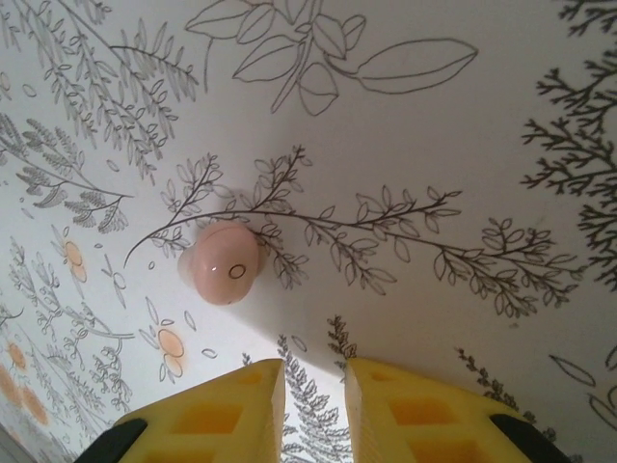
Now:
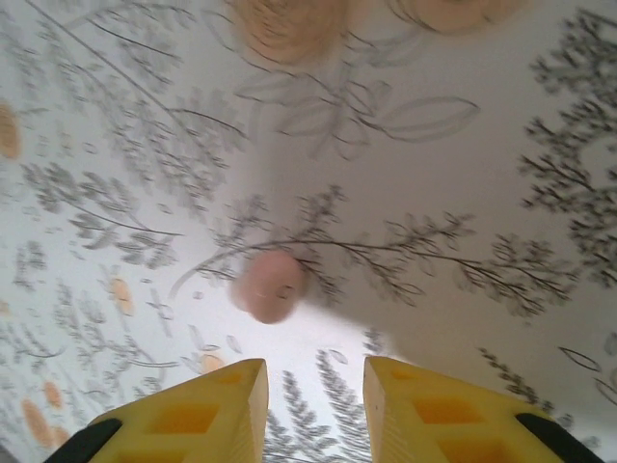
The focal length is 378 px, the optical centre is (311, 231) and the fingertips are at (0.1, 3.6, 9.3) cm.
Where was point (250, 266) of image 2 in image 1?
[204, 237]
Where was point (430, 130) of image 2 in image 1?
[415, 81]
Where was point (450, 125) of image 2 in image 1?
[441, 75]
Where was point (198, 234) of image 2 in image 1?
[148, 197]
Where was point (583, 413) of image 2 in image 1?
[570, 429]
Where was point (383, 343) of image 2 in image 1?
[347, 334]
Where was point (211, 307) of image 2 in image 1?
[165, 279]
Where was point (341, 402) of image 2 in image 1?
[301, 391]
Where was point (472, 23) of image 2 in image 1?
out of view
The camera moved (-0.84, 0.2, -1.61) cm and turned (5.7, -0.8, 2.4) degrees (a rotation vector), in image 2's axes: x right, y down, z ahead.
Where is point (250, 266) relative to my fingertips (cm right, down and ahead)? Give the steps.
Same point in image 1: (204, 237)
Lens distortion: small
Without the rotation = (204, 237) rotated by (-5.7, 0.8, -2.4) degrees = (210, 279)
Disparity in x = 210 - 250 = -40 px
Pixels from centre = 210 - 311 = -101 px
Depth = (focal length * move right - pixels from centre * move ahead) / disparity = (378 * (-0.84) - (-101) * (-1.61)) / (-40) = (-317.52 - 162.61) / (-40) = -480.13 / (-40) = 12.0 cm
Right of the camera = (x - centre x) * depth / focal length = (250 - 311) * 12.0 / 378 = -1.9 cm
Down from the camera = (y - centre y) * depth / focal length = (266 - 231) * 12.0 / 378 = 1.1 cm
Offset = (right, down, depth) - fingertips = (-1.9, 1.1, 12.0) - (0.1, 3.6, 9.3) = (-2.0, -2.5, 2.7) cm
Between the fingers? no
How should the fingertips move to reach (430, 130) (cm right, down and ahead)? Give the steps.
Same point in image 1: (415, 81)
Lens distortion: small
Without the rotation = (415, 81) rotated by (-5.7, 0.8, -2.4) degrees = (412, 118)
Disparity in x = 412 - 430 = -18 px
Pixels from centre = 412 - 311 = 101 px
Depth = (focal length * move right - pixels from centre * move ahead) / disparity = (378 * (-0.84) - 101 * (-1.61)) / (-18) = (-317.52 - (-162.61)) / (-18) = -154.91 / (-18) = 8.6 cm
Right of the camera = (x - centre x) * depth / focal length = (430 - 311) * 8.6 / 378 = 2.7 cm
Down from the camera = (y - centre y) * depth / focal length = (130 - 231) * 8.6 / 378 = -2.3 cm
Offset = (right, down, depth) - fingertips = (2.7, -2.3, 8.6) - (0.1, 3.6, 9.3) = (2.6, -5.9, -0.7) cm
Between the fingers? no
